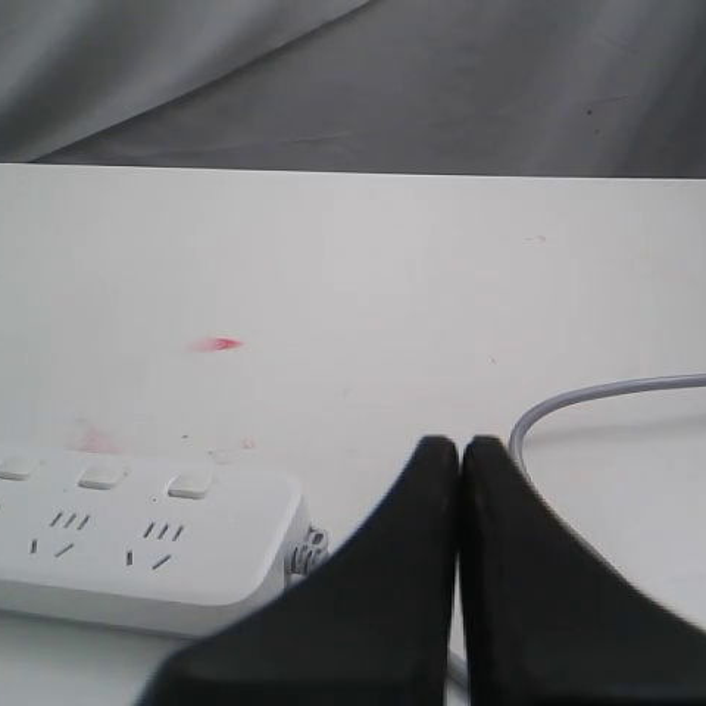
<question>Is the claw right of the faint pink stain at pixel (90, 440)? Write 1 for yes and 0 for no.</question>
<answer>1</answer>
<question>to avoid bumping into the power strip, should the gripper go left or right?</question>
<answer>right</answer>
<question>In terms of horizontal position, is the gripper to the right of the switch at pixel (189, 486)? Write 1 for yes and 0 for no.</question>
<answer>1</answer>
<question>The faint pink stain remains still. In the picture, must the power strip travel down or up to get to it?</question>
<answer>up</answer>
